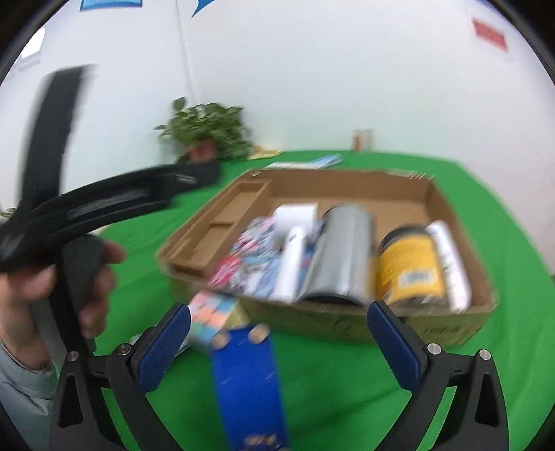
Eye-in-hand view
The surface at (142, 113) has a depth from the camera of 0.699 m.
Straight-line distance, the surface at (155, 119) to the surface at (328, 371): 1.113 m.
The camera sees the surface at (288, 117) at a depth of 0.870 m.
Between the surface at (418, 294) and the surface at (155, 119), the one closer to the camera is the surface at (418, 294).
